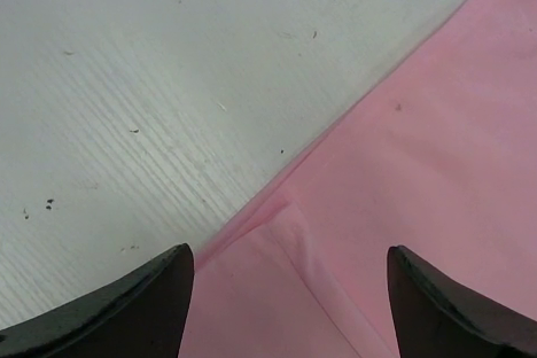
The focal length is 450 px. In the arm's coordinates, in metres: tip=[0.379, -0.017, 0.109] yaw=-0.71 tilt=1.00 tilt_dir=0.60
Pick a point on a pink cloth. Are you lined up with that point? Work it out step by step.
Pink cloth: pixel (496, 157)
Going straight down, the gripper lands at: (234, 245)
Gap right in the image ≈ 0.169 m
Gap up in the image ≈ 0.056 m
Image right, in the arm's axes = (cos(yaw), sin(yaw)) = (cos(-0.71), sin(-0.71)) = (0.758, -0.652)
Image up, in the arm's axes = (-sin(yaw), cos(yaw)) = (0.652, 0.758)
Move = gap right × image right + gap up × image up = 0.169 × (0.758, -0.652) + 0.056 × (0.652, 0.758) = (0.165, -0.068) m
Goal = tip + move = (0.379, -0.017) + (0.165, -0.068) = (0.544, -0.085) m
Length of the move = √(0.165² + (-0.068)²) = 0.178 m
Lined up (within 0.02 m)? 0.178 ≥ 0.02, so no
